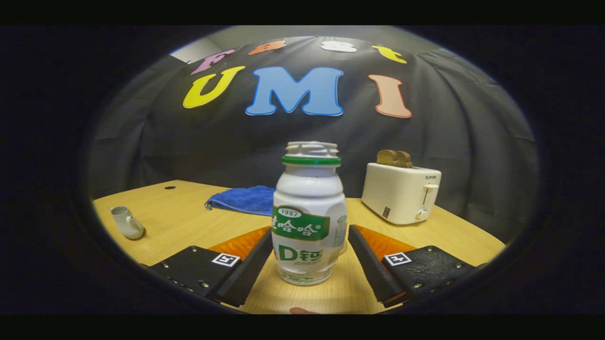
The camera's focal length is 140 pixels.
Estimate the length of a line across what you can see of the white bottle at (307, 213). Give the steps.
Actual size ≈ 5.4 cm
Edge pixels: (272, 213), (346, 213)
Size in the image = 346 − 272 = 74 px
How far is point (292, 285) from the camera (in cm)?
12.4
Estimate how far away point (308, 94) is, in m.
0.41
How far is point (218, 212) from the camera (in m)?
0.30
